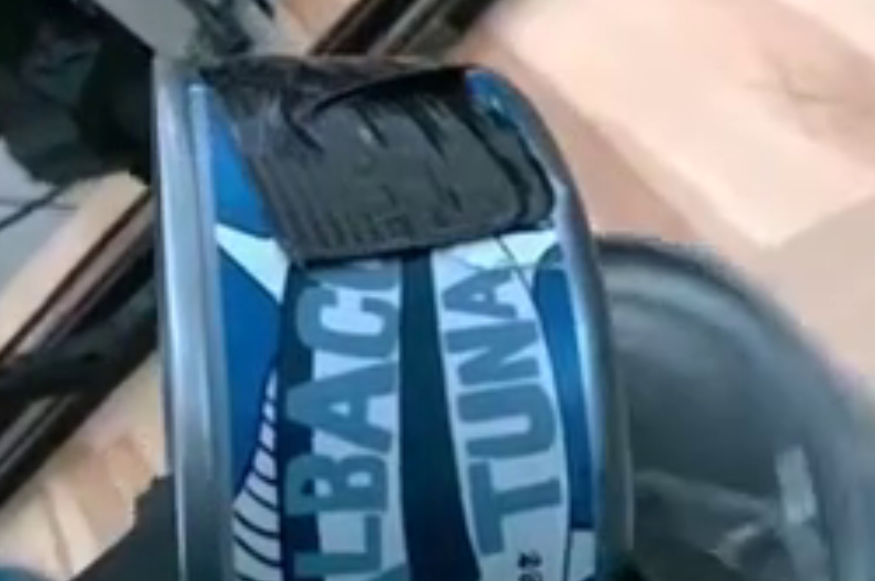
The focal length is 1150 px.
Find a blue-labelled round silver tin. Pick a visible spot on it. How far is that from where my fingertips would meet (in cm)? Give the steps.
Where the fingertips would meet: at (398, 544), depth ≈ 10.9 cm
Blue-labelled round silver tin: at (397, 474), depth ≈ 8.0 cm
Ahead = object depth - fingertip depth = 8.0 - 10.9 = -2.9 cm
Right of the fingertips ≈ -0.3 cm
Down from the fingertips ≈ -1.0 cm
Distance = sqrt(ahead^2 + right^2 + down^2) = sqrt((-2.9)^2 + (-0.3)^2 + (-1.0)^2) = 3.1 cm
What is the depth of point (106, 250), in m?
0.775
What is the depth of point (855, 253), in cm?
29.8
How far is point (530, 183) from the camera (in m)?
0.090
